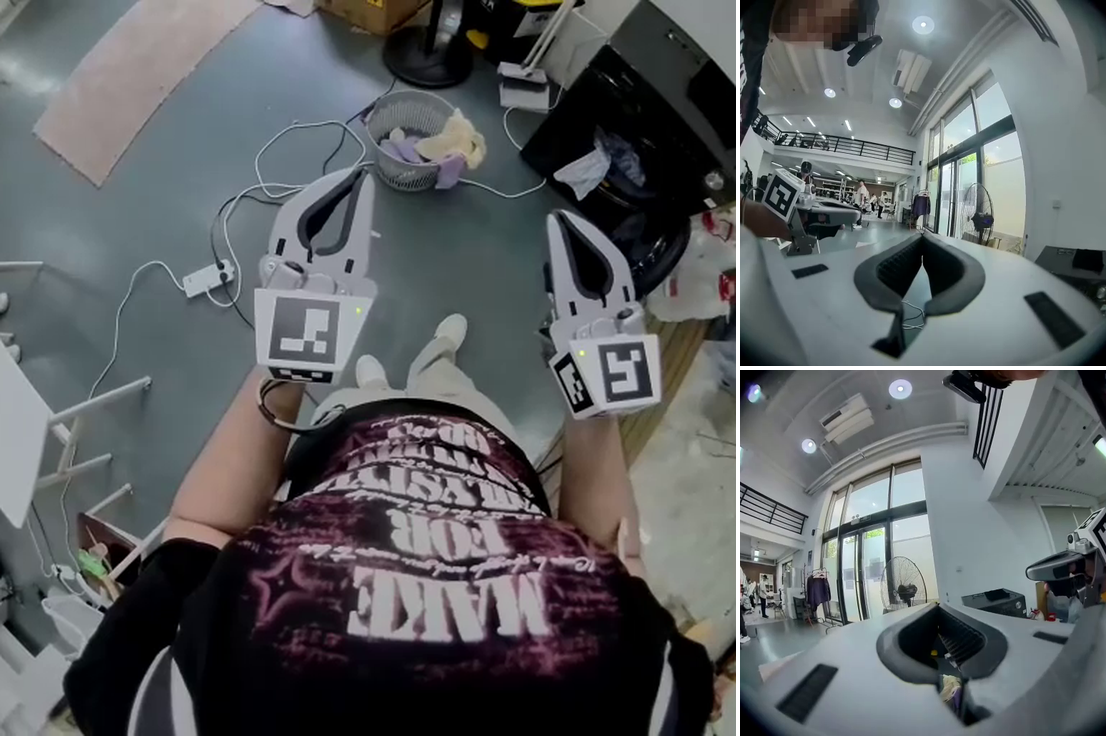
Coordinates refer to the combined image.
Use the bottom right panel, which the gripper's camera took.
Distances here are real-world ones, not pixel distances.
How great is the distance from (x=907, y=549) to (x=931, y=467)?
188.7 centimetres

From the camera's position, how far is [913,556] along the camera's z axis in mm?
2141

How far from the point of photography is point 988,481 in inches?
56.25

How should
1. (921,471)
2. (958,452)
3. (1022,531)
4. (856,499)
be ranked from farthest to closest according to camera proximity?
(856,499)
(921,471)
(958,452)
(1022,531)

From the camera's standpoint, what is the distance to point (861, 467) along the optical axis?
2551mm

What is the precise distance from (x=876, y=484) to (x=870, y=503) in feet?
2.16

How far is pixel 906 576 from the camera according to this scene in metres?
2.09

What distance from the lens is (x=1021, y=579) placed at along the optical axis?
1.34 m

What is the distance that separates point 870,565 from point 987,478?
2.89 m

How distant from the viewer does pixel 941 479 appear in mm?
1905

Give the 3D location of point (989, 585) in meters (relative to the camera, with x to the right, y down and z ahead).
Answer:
(1.019, 0.518, 1.458)

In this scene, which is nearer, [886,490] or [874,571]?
[874,571]

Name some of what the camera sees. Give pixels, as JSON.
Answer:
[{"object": "clothes", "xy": [951, 686]}]

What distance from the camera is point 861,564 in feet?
7.73

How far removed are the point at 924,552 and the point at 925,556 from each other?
86 mm

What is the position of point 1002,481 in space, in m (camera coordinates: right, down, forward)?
(1.175, -1.086, 1.179)

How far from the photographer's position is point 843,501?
2.99m

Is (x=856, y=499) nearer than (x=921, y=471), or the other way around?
(x=921, y=471)
